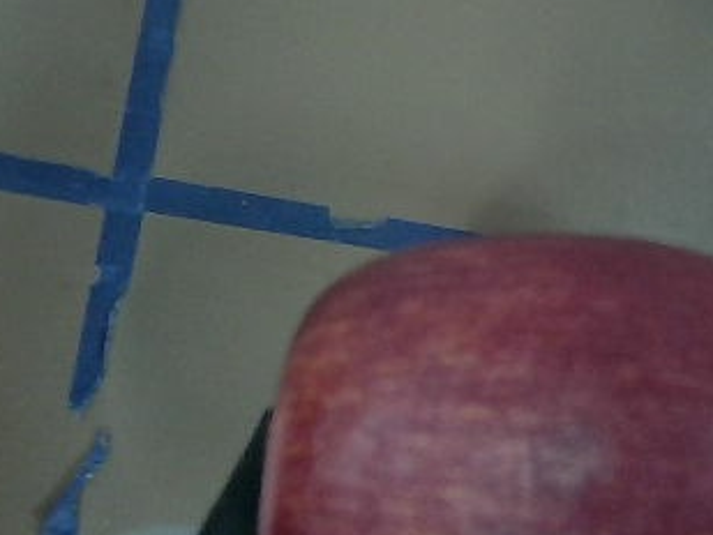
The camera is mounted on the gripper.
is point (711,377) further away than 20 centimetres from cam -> no
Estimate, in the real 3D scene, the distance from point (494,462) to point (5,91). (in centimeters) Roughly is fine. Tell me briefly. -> Roughly 23 centimetres in a straight line.
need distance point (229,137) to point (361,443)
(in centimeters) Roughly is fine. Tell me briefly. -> Roughly 20 centimetres.
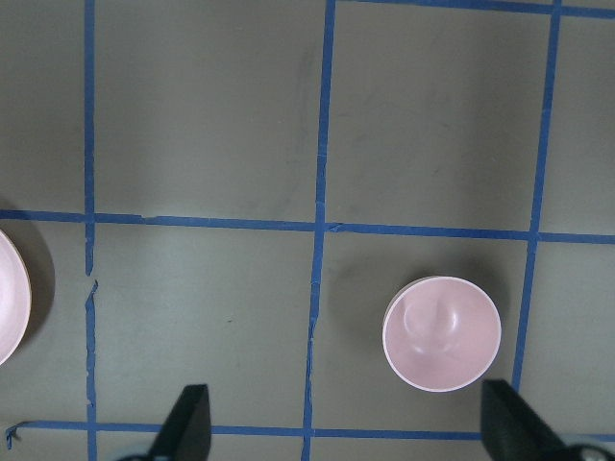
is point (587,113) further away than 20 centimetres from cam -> yes
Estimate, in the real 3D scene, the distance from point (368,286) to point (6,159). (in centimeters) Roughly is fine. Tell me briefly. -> Roughly 41 centimetres in a straight line.
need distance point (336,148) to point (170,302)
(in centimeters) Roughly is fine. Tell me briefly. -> Roughly 24 centimetres.
